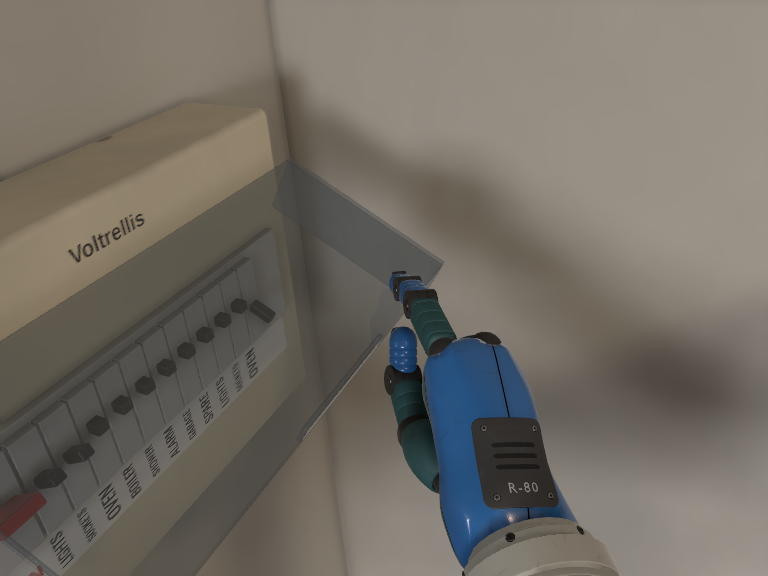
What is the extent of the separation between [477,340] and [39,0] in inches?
12.25

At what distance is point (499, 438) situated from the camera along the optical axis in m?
0.30

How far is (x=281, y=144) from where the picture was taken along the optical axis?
0.62 m

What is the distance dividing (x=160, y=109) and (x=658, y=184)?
367mm

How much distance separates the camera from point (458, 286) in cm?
62.6

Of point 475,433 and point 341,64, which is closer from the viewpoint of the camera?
point 475,433

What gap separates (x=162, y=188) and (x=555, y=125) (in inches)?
11.52

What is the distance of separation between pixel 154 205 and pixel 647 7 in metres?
0.34

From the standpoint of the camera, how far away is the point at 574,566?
0.26 m

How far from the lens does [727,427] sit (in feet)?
1.89

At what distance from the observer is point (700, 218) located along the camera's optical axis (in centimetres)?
49.8

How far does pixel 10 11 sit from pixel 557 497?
37.7 cm

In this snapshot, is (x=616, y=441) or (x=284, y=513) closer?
(x=616, y=441)

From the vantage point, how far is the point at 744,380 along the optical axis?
1.793ft

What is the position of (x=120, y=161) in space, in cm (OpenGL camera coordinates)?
(-15.4, 7.4, -39.3)

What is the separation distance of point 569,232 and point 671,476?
260 mm

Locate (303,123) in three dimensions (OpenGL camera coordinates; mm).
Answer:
(-73, 149, -612)

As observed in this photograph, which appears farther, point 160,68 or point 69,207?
point 160,68

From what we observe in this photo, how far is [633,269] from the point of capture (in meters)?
0.54

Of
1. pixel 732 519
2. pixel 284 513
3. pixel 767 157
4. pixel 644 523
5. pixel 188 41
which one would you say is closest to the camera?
pixel 767 157

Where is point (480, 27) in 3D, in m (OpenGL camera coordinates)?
(0.072, 0.193, -0.500)

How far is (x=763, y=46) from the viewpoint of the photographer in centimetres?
42.8

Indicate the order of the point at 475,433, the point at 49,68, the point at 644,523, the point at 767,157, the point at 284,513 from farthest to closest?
1. the point at 284,513
2. the point at 644,523
3. the point at 767,157
4. the point at 49,68
5. the point at 475,433
